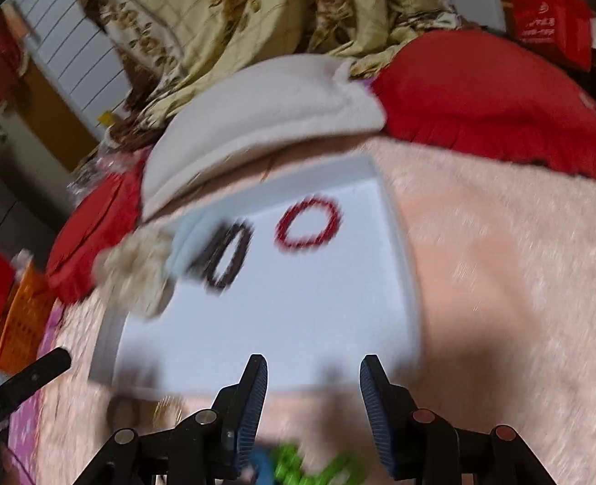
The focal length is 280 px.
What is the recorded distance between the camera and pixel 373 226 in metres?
0.240

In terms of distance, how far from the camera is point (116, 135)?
803 millimetres

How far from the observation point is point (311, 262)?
240 millimetres

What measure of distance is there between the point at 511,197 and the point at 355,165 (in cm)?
15.5

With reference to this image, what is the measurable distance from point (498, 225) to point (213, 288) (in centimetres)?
26.2

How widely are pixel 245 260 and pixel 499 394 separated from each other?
24.2cm

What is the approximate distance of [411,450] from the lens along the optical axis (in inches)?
2.23

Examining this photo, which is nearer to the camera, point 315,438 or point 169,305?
point 315,438

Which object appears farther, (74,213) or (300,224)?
(74,213)

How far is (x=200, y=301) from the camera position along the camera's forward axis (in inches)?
10.41

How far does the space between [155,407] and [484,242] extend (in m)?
0.319

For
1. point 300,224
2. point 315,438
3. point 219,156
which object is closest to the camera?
point 315,438

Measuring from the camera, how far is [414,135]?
289mm

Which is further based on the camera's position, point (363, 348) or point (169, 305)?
point (169, 305)

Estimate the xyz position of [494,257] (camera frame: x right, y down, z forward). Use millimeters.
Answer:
(145, 5, 171)

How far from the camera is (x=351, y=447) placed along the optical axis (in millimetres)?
136

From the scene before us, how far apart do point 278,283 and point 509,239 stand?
19.8 cm

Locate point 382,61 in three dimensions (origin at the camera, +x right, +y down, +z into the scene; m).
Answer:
(0.217, -0.505, 0.632)

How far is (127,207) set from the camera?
40.5cm

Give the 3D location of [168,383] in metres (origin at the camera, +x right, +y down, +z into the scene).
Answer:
(-0.124, 0.126, 0.219)

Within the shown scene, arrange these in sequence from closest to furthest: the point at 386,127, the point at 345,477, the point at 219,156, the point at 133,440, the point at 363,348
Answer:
the point at 133,440 → the point at 345,477 → the point at 363,348 → the point at 386,127 → the point at 219,156

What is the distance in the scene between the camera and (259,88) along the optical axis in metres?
0.338

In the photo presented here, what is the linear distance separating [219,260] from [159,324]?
97 millimetres
